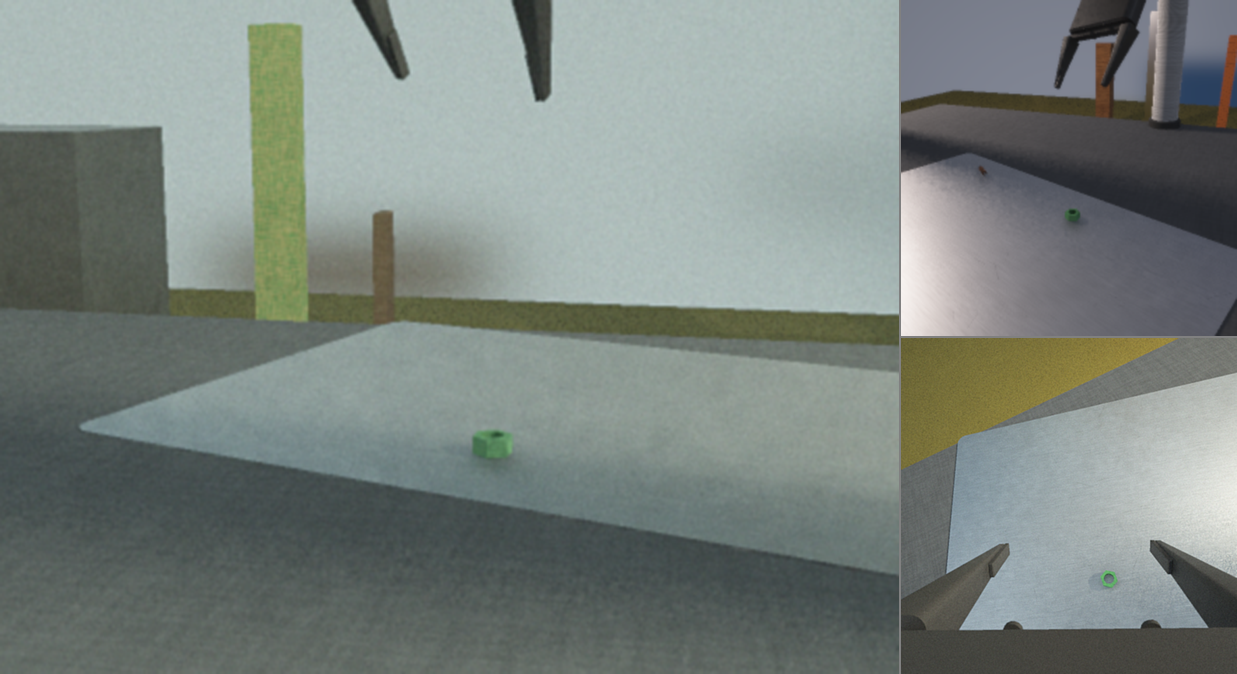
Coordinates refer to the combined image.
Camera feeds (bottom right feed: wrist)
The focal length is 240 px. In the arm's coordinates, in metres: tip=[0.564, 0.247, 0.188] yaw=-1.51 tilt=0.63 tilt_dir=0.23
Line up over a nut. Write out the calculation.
Nut: at (1113, 575)
Spot straight below the gripper: (1097, 581)
Error right in the picture ≈ 0.020 m
Error up in the picture ≈ 0.006 m
Picture right, in the arm's axes = (cos(yaw), sin(yaw)) = (cos(-1.51), sin(-1.51)) = (0.061, -0.998)
Picture up, in the arm's axes = (-sin(yaw), cos(yaw)) = (0.998, 0.061)
Move = error right × picture right + error up × picture up = 0.020 × (0.061, -0.998) + 0.006 × (0.998, 0.061) = (0.007, -0.020) m
Target = tip + move = (0.564, 0.247) + (0.007, -0.020) = (0.571, 0.227) m
Distance to move = √(0.007² + (-0.020)²) = 0.021 m
Lined up before the move (within 0.02 m)? 0.021 ≥ 0.02, so no
